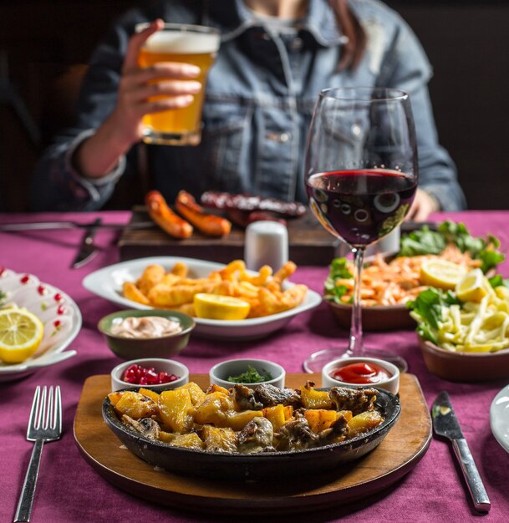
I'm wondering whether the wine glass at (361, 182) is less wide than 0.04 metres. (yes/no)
no

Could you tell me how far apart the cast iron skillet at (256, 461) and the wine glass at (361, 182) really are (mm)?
316 millimetres

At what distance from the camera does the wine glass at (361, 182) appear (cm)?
108.5 centimetres

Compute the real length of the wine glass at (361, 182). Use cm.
24.5 centimetres

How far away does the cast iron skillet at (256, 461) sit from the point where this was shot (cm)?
87.9 centimetres

